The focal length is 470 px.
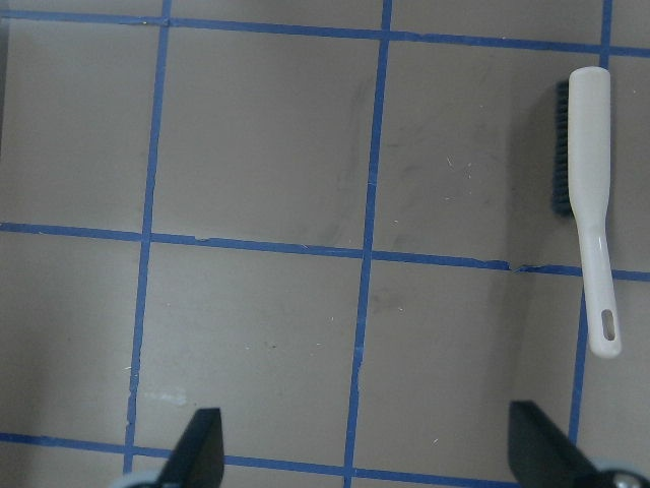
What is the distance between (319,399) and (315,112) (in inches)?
12.25

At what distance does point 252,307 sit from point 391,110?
261 mm

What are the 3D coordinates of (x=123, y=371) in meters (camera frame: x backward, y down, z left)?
(-0.522, 0.139, 0.225)

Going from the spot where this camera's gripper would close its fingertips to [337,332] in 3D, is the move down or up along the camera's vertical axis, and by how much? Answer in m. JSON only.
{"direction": "down", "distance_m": 0.037}

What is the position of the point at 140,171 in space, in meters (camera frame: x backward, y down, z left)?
(-0.519, -0.082, 0.204)

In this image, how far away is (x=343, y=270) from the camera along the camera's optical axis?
51.1 cm

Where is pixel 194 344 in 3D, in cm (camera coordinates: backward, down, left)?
(-51.9, 10.8, 14.5)

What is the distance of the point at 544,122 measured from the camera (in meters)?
0.50

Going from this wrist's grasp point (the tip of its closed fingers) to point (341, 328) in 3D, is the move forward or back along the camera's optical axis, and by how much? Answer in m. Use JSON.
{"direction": "forward", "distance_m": 0.352}

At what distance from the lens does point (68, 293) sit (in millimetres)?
524

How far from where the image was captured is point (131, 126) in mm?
518

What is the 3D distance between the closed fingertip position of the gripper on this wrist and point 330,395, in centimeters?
36.9

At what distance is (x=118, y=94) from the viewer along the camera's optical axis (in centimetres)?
51.9

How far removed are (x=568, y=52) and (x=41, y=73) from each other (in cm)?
57.4

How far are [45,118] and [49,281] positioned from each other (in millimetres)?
181

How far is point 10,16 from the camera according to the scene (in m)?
0.52

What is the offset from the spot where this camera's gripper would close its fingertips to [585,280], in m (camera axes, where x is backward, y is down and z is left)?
(-0.281, -0.026, -0.231)

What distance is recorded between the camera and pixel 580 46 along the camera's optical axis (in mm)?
498

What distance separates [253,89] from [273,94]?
2.3 centimetres

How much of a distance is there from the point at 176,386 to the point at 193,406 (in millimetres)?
29

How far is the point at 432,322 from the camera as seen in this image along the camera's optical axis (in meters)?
0.51

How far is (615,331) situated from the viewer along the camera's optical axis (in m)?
0.42
